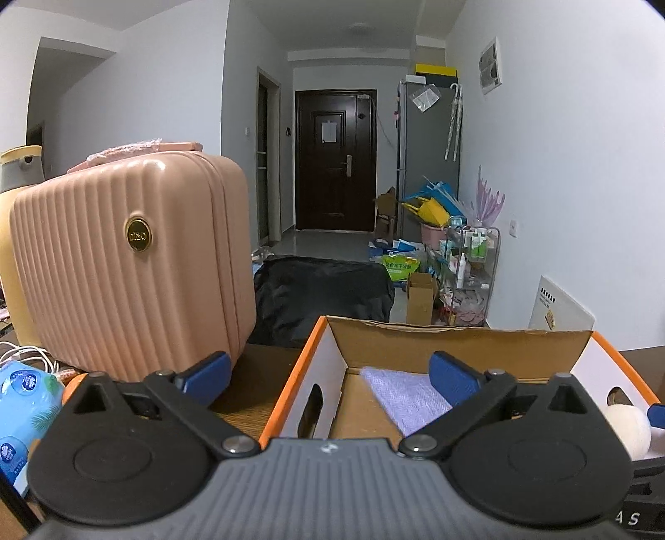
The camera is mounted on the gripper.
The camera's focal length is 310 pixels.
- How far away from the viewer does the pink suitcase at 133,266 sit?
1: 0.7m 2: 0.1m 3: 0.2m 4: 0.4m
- 3
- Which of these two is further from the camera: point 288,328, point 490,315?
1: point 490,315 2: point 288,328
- 1
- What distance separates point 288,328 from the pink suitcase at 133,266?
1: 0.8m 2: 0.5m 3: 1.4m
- 1
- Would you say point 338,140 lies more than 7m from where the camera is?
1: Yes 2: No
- 2
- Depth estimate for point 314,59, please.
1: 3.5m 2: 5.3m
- 1
